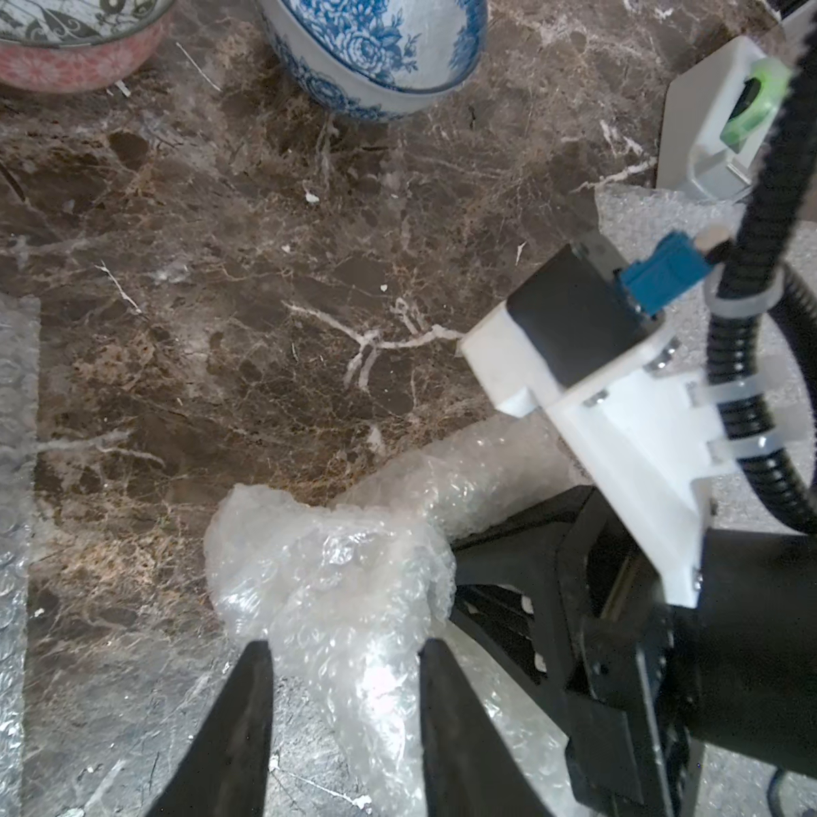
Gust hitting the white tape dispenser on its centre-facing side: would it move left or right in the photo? right
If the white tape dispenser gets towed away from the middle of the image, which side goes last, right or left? left
